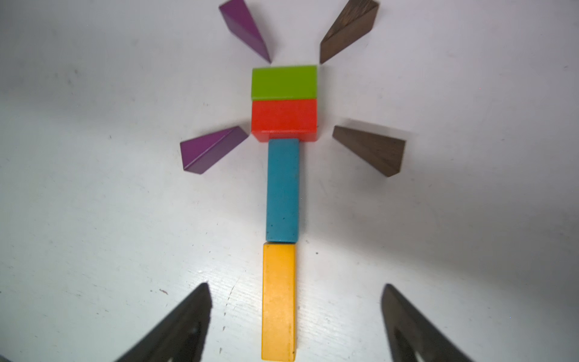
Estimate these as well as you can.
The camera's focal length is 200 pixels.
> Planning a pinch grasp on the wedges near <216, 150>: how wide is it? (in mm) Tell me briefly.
The true width of the wedges near <216, 150> is 28 mm.
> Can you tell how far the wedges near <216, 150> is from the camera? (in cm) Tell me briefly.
The range from the camera to the wedges near <216, 150> is 19.8 cm.
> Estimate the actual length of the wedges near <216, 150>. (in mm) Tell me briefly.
A ruler laid along the wedges near <216, 150> would read about 59 mm.
